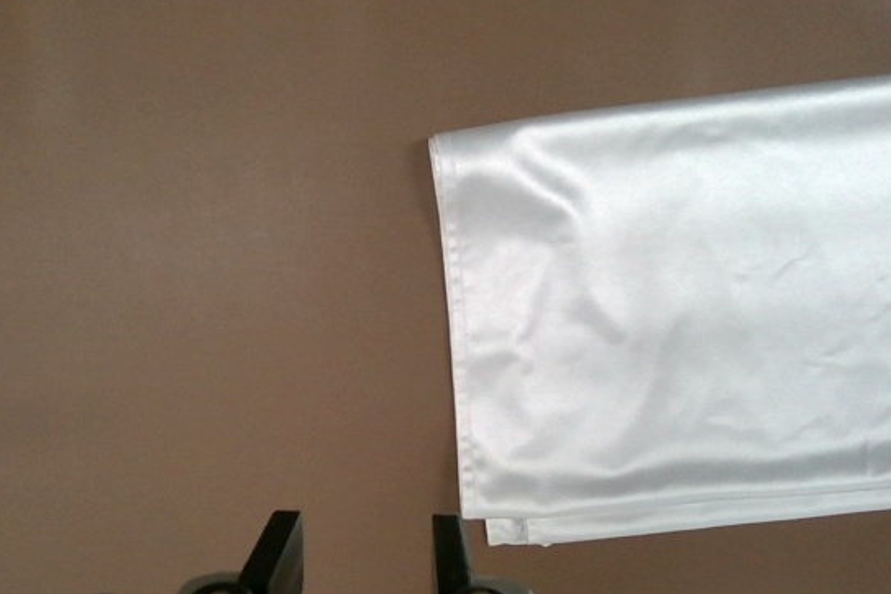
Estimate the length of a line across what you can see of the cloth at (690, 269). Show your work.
Real size ≈ 34.9 cm
Endpoints: (674, 102), (716, 524)
Size in pixels = sqrt((716 - 674)^2 + (524 - 102)^2) = 424 px
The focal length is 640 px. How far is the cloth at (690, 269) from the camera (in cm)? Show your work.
Depth = focal length * real size / size in pixels = 640 * 34.9 / 424 = 52.7 cm
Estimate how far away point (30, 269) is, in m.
0.529
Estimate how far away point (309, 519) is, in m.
0.552
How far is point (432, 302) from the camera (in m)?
0.527
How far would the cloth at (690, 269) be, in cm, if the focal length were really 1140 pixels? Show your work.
Depth = focal length * real size / size in pixels = 1140 * 34.9 / 424 = 93.8 cm
